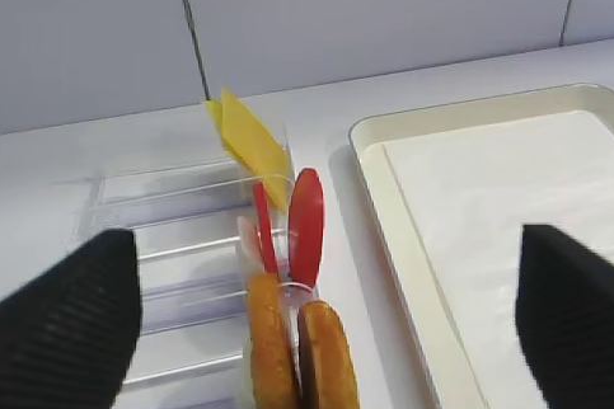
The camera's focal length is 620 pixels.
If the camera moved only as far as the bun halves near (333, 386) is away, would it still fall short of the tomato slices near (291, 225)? yes
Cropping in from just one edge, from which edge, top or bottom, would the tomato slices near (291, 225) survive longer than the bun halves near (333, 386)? bottom
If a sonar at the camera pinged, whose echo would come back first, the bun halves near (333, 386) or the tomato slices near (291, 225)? the bun halves
